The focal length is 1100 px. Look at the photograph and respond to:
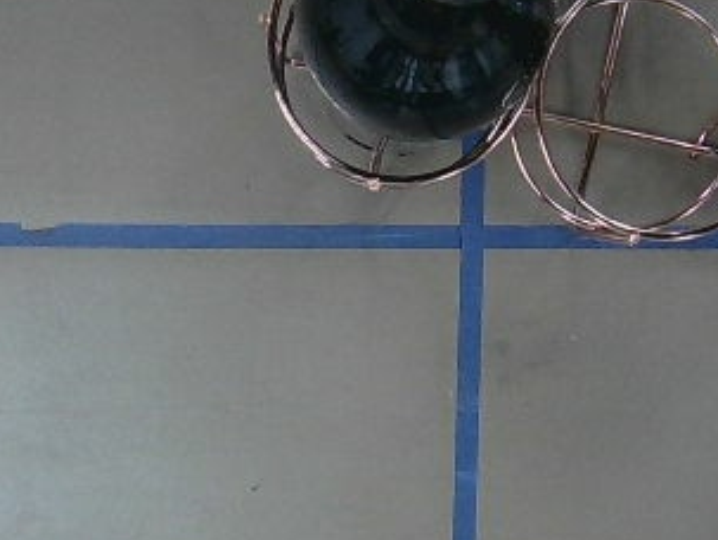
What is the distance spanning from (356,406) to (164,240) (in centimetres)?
10.7

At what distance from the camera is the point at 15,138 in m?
0.463

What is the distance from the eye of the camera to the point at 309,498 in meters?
0.471

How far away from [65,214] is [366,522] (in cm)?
18.4

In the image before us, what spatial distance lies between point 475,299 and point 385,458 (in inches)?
3.11

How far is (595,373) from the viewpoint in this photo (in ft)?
1.536

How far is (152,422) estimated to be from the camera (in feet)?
1.539

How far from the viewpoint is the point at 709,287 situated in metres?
0.466

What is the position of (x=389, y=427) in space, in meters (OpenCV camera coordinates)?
(0.013, 0.068, 0.469)

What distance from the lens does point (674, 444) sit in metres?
0.470

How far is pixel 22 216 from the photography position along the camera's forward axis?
464 mm

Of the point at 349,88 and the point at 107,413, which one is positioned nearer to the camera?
the point at 349,88

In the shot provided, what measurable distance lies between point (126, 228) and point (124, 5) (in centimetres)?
9.0

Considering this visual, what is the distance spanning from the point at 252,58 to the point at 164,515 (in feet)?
0.650

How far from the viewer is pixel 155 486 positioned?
470mm

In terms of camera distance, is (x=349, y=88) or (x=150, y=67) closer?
(x=349, y=88)

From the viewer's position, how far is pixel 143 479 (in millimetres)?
470

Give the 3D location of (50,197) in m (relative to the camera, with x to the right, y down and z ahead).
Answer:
(-0.129, -0.030, 0.464)

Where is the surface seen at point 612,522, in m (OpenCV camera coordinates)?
(0.111, 0.111, 0.472)

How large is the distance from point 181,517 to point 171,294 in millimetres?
97
